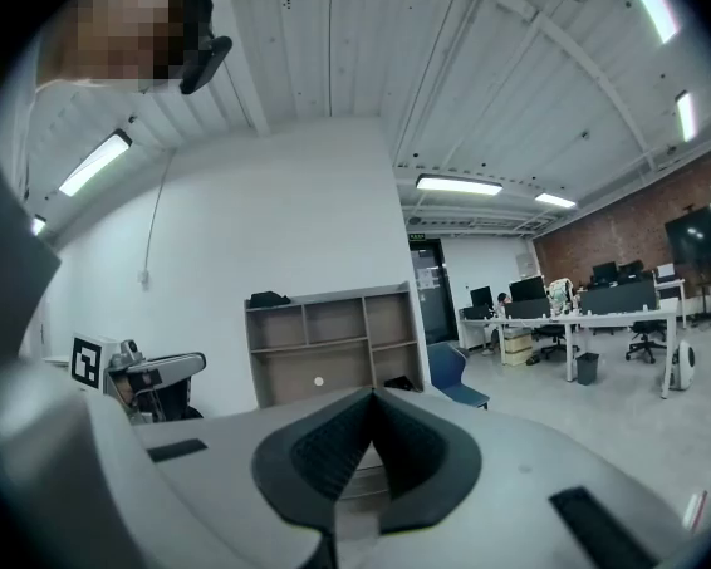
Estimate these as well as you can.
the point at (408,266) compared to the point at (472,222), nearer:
the point at (408,266)
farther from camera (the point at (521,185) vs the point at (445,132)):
the point at (521,185)
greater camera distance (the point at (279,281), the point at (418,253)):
the point at (418,253)
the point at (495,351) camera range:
319 cm
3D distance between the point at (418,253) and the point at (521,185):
250 cm
